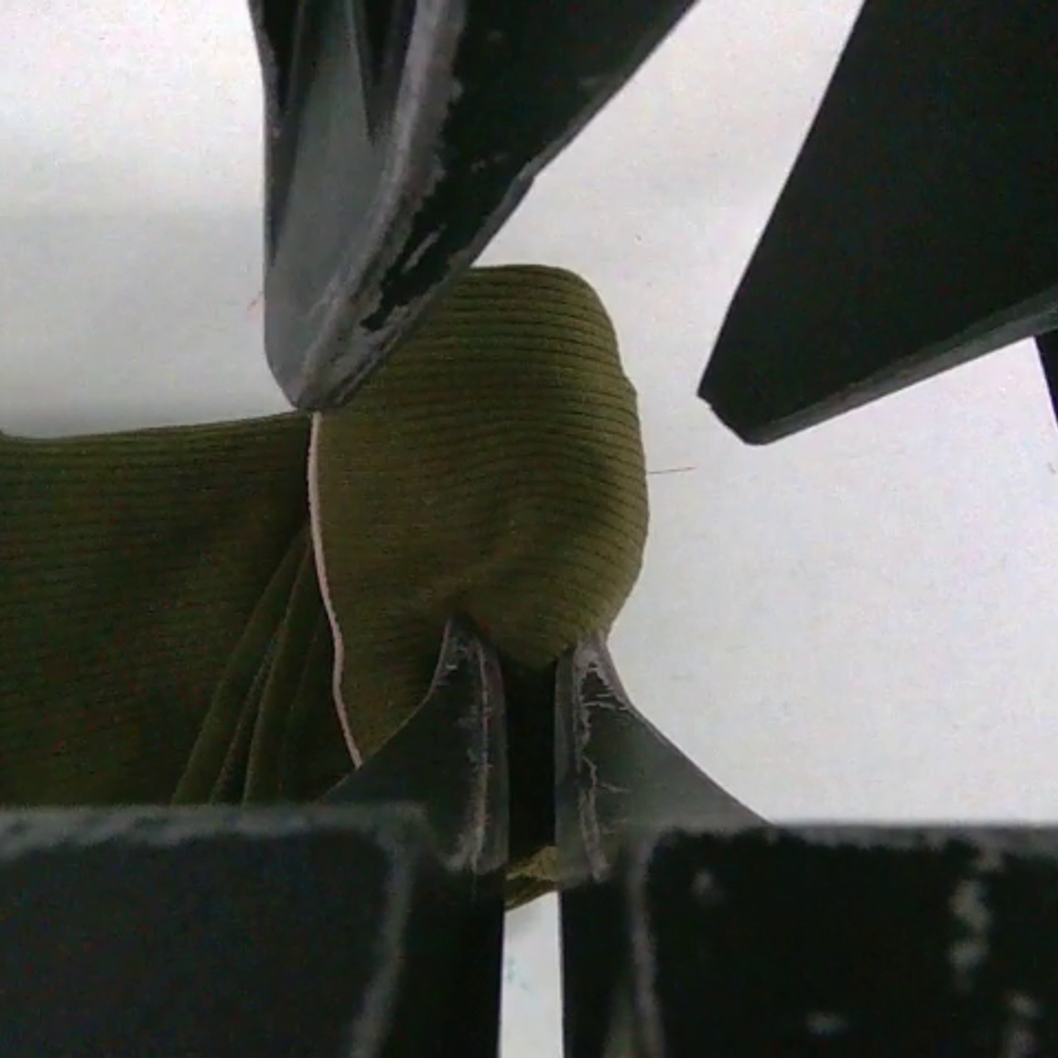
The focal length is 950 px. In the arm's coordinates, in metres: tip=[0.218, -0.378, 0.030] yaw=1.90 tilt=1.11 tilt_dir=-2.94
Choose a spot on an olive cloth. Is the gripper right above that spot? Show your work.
Olive cloth: pixel (115, 618)
Where the gripper would land: (508, 666)
Gap right in the image ≈ -0.066 m
Gap up in the image ≈ 0.006 m
Image right, in the arm's axes = (cos(yaw), sin(yaw)) = (cos(1.90), sin(1.90)) = (-0.323, 0.946)
Image up, in the arm's axes = (-sin(yaw), cos(yaw)) = (-0.946, -0.323)
Move = gap right × image right + gap up × image up = -0.066 × (-0.323, 0.946) + 0.006 × (-0.946, -0.323) = (0.016, -0.064) m
New position = tip + move = (0.218, -0.378) + (0.016, -0.064) = (0.234, -0.442) m
Length of the move = √(0.016² + (-0.064)²) = 0.066 m
Lined up (within 0.02 m)? 0.066 ≥ 0.02, so no
